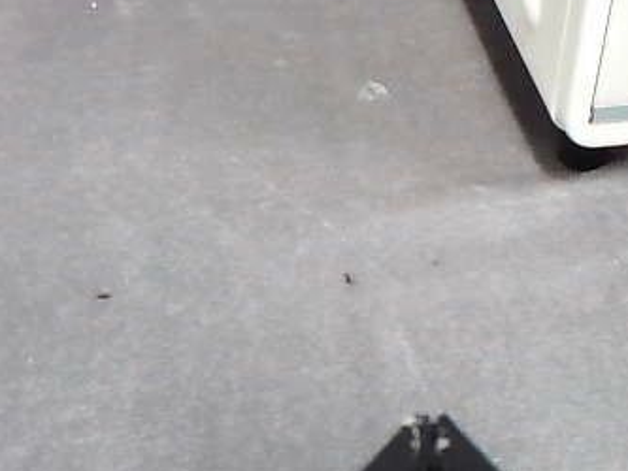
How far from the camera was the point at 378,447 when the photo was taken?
0.706 feet

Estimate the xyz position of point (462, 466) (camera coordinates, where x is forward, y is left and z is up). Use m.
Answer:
(0.108, -0.019, -0.030)

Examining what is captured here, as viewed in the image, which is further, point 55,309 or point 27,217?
point 27,217

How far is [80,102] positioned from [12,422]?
0.152 meters

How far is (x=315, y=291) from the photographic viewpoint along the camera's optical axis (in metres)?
0.260

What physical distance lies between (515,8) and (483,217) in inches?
3.24

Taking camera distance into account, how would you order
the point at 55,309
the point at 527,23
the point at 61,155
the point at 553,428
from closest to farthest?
1. the point at 553,428
2. the point at 55,309
3. the point at 527,23
4. the point at 61,155

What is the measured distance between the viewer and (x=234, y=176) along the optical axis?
0.306m

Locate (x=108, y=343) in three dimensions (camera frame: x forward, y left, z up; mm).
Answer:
(249, 57, -31)

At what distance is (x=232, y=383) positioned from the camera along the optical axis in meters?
0.235

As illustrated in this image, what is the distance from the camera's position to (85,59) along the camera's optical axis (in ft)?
1.215

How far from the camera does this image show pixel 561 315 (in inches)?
9.64

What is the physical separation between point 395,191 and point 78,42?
0.166 metres

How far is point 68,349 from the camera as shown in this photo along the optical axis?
24.9 cm

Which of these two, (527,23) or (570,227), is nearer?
(570,227)

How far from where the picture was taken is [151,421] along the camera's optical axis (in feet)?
0.746

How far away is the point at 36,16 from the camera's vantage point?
15.81 inches

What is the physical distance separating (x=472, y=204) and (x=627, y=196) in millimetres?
54

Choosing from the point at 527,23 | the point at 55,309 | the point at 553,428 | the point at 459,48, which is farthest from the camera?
the point at 459,48

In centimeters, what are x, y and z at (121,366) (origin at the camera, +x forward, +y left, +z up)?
(24.3, 5.2, -3.6)

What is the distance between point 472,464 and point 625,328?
0.486 ft

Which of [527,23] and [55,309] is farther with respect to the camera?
[527,23]

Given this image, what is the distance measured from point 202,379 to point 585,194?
143 mm
